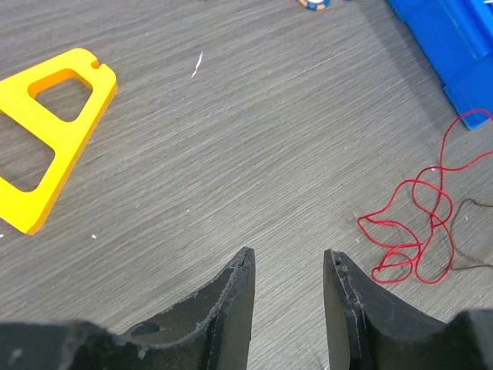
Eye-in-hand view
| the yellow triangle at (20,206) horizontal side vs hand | left |
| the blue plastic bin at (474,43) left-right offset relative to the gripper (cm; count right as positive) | 16.1 |
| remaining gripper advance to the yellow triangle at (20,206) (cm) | 7.6 |
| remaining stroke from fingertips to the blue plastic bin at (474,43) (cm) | 25.2 |
